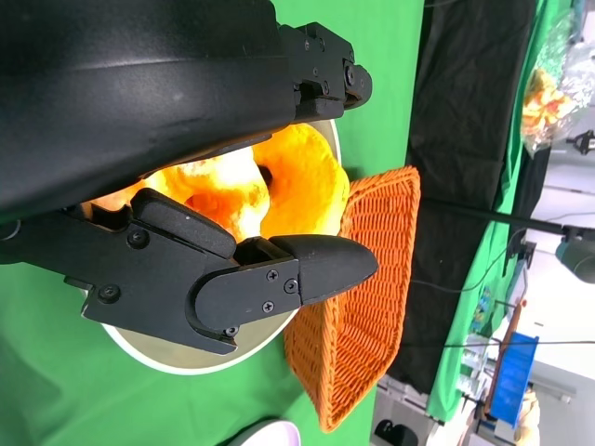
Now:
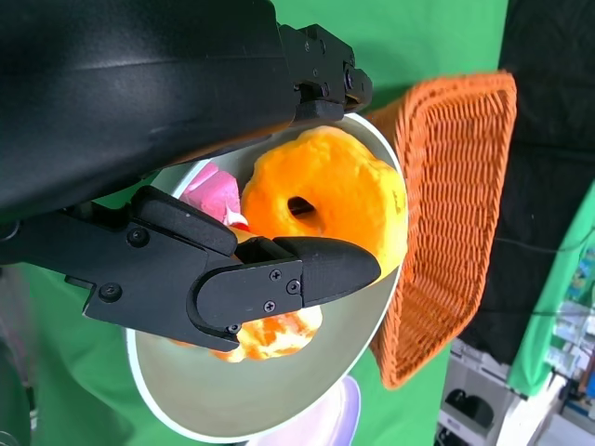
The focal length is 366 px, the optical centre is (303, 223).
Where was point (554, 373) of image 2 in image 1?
[466, 398]
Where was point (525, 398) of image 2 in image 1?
[442, 423]
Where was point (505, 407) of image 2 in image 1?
[426, 433]
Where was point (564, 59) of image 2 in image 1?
[458, 134]
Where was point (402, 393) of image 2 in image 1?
[337, 434]
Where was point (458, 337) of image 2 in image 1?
[384, 371]
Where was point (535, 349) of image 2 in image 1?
[448, 378]
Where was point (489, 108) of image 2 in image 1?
[400, 190]
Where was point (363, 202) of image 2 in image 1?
hidden
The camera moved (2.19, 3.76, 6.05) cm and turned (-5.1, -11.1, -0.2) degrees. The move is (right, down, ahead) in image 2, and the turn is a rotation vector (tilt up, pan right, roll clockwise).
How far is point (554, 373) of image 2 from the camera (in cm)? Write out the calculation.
In image 1: (466, 398)
Lens distortion: small
Corrected for the turn = (466, 398) rotated by (5.1, 11.1, 0.2) degrees = (551, 377)
Shift in y = 377 - 373 = 4 px, too small to triangulate
Depth by eye ≈ 107.7 cm
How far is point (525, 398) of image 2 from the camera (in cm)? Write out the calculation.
In image 1: (442, 423)
Lens distortion: small
Corrected for the turn = (442, 423) rotated by (5.1, 11.1, 0.2) degrees = (521, 400)
Shift in x = 521 - 525 = -4 px, too small to triangulate
Depth by eye ≈ 102.4 cm
